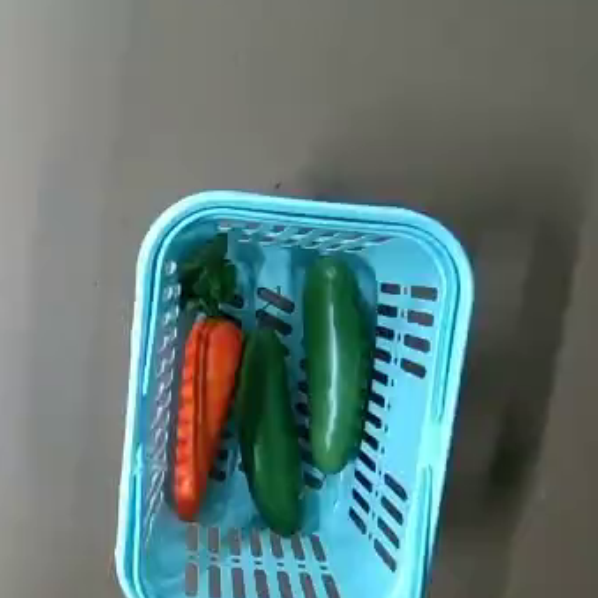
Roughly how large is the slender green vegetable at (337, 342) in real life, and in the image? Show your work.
True size ≈ 16.6 cm
Opposite edges: (337, 256), (337, 471)
Size in the image = 471 − 256 = 215 px
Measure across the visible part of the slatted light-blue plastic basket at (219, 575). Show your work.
True size ≈ 19.8 cm
Opposite edges: (128, 405), (449, 435)
Size in the image = √((449 − 128)² + (435 − 405)²) = 322 px
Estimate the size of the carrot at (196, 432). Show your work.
True size ≈ 16.3 cm
Opposite edges: (180, 515), (219, 317)
Size in the image = √((219 − 180)² + (515 − 317)²) = 202 px
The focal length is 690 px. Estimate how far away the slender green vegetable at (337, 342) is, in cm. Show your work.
Distance = focal length × true size ÷ size in the image = 690 × 16.6 ÷ 215 = 53.3 cm
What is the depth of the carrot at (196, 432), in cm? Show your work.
Distance = focal length × true size ÷ size in the image = 690 × 16.3 ÷ 202 = 55.7 cm
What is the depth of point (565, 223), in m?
0.55
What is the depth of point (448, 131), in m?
0.53
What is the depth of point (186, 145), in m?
0.53
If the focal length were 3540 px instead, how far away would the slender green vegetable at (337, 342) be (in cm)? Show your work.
Distance = focal length × true size ÷ size in the image = 3540 × 16.6 ÷ 215 = 273.3 cm
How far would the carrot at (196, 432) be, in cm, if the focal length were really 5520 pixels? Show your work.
Distance = focal length × true size ÷ size in the image = 5520 × 16.3 ÷ 202 = 445.4 cm
